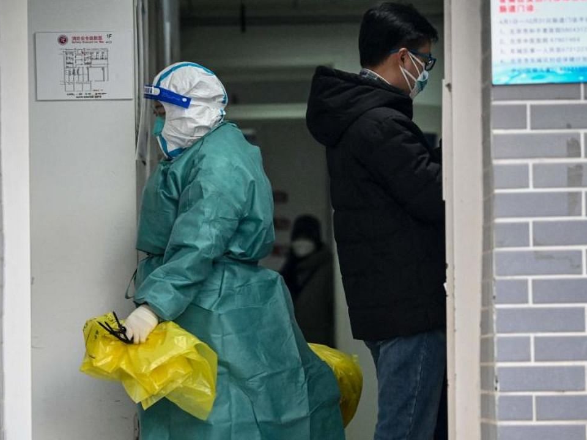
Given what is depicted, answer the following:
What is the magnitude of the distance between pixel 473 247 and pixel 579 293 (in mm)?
415

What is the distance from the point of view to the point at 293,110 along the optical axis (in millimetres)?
15797

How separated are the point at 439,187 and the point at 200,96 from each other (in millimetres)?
1064

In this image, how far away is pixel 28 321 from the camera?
25.1 feet

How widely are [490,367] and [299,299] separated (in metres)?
7.65

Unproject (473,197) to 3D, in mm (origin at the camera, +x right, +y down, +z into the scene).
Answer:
(531, -66, 7221)

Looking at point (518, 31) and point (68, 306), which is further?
point (68, 306)

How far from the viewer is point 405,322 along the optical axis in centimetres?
730

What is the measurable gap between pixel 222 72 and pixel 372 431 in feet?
10.3

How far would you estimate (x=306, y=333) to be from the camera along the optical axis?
14.5m

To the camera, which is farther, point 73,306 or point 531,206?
point 73,306

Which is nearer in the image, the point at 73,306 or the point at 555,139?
the point at 555,139

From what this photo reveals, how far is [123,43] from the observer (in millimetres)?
8482

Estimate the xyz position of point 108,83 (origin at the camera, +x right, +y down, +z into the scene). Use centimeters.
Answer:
(-64, -47, 847)

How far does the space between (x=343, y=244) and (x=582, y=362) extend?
1063 mm

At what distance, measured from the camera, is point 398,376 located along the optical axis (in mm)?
7334

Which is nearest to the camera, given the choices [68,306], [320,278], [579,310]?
[579,310]

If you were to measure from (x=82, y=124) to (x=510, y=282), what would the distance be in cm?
206

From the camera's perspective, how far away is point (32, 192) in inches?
328

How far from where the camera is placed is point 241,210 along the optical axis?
7.66 meters

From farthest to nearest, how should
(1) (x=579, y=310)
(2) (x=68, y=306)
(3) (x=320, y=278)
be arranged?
1. (3) (x=320, y=278)
2. (2) (x=68, y=306)
3. (1) (x=579, y=310)

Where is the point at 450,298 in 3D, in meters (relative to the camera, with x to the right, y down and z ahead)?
(0.46, 0.23, 7.25)

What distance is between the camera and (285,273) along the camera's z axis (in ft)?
49.7
